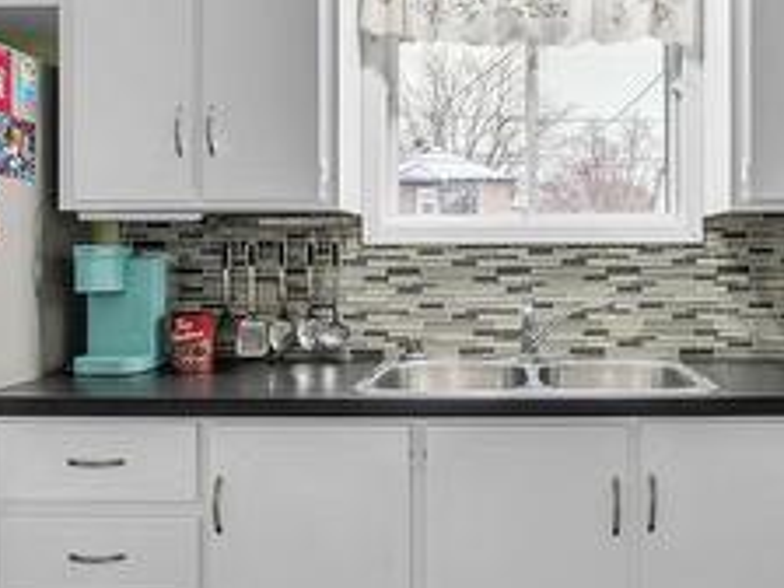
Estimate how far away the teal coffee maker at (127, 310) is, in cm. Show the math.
Edges: (120, 244), (120, 375)
Physical size ≈ 32.4 cm
Apparent size = 375 - 244 = 131 px
Focal length ≈ 1030 px
Depth = focal length * physical size / apparent size = 1030 * 32.4 / 131 = 254.7 cm
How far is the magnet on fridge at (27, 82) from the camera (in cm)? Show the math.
Edges: (24, 53), (26, 120)
Physical size ≈ 15.7 cm
Apparent size = sqrt((26 - 24)^2 + (120 - 53)^2) = 67 px
Depth = focal length * physical size / apparent size = 1030 * 15.7 / 67 = 241.4 cm
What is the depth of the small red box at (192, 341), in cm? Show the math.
Edges: (192, 309), (192, 375)
Physical size ≈ 16.6 cm
Apparent size = 375 - 309 = 66 px
Depth = focal length * physical size / apparent size = 1030 * 16.6 / 66 = 259.1 cm
